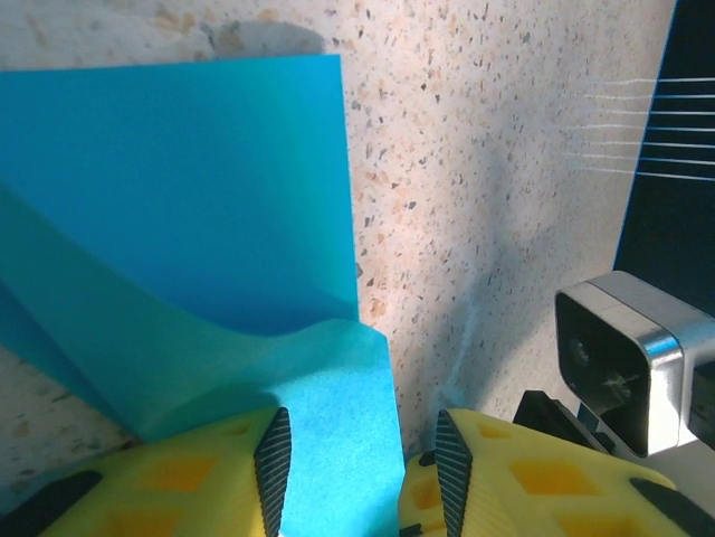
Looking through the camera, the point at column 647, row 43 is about 0.369 m away.
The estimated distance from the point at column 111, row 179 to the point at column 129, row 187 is 0.003 m.
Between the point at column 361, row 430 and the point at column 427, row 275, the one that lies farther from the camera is the point at column 427, row 275.
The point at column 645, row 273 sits 0.549 m from the camera.
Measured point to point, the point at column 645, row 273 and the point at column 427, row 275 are 0.530 m apart.
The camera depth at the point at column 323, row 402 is 0.101 m.
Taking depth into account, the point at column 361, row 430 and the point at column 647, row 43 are 0.425 m apart.
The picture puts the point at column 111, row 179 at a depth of 0.060 m.
